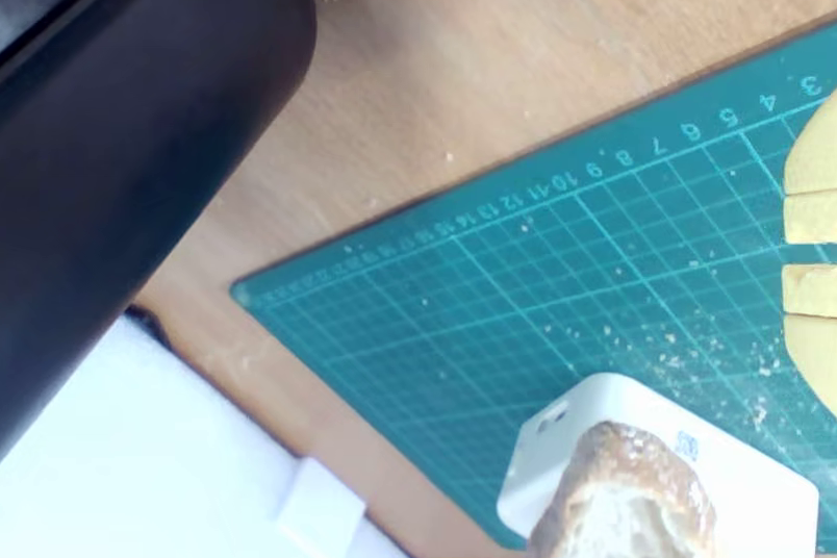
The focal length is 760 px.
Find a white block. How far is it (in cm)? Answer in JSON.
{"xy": [323, 509], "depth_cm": 66.0}
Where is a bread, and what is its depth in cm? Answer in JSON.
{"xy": [624, 548], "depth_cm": 37.2}
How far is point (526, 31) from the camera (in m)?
0.299
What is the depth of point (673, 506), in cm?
32.8
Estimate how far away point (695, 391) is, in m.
0.398
